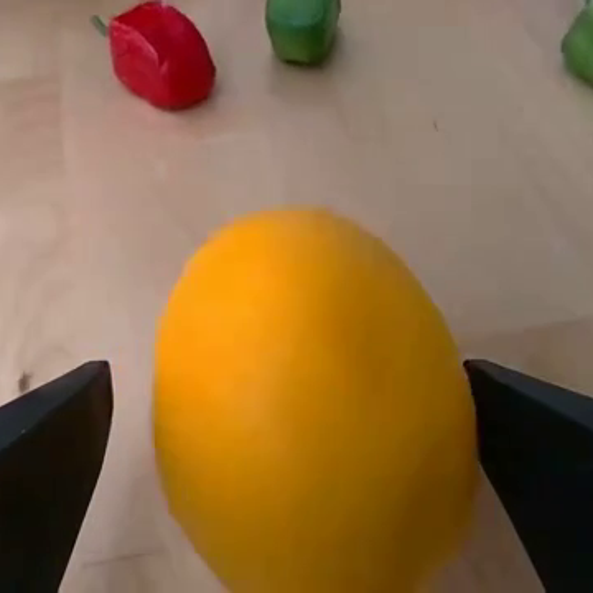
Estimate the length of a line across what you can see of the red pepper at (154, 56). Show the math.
Actual size ≈ 3.1 cm
Endpoints: (116, 72), (202, 38)
Size in pixels = √((202 - 116)² + (72 - 38)²) = 92 px
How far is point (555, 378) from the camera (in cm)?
12.3
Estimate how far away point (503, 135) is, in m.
0.160
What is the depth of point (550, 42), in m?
0.178
